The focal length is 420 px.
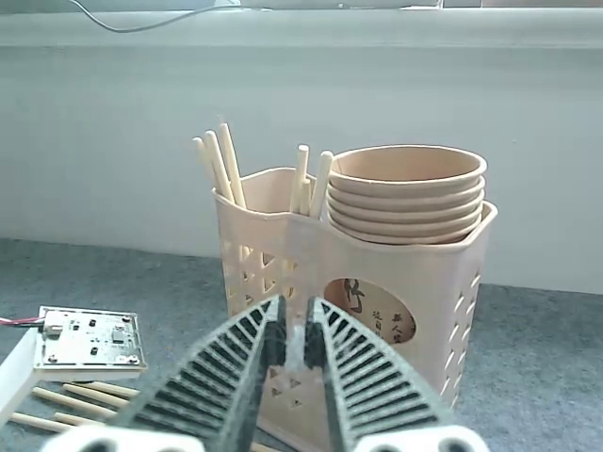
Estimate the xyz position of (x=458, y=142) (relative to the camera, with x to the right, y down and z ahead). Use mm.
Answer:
(147, -84, 426)

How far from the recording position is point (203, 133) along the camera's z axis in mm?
484

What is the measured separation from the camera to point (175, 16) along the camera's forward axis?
16.67 inches

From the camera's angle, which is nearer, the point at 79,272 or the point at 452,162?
the point at 452,162

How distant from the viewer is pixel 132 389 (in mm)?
314

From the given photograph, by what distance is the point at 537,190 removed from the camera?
427mm

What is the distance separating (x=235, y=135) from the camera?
0.476 metres

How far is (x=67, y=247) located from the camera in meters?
0.562

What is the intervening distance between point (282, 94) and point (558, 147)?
0.277 m

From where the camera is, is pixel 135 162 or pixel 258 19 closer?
pixel 258 19

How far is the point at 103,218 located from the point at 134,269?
0.102 m

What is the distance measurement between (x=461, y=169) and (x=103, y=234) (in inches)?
19.60

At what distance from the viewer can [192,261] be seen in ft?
1.718

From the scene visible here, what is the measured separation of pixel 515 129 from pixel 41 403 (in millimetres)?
460

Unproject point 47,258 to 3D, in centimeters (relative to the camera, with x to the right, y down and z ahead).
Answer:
(-32.9, 4.0, 53.0)

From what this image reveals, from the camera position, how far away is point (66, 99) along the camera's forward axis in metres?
0.505

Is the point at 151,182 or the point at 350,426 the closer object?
the point at 350,426
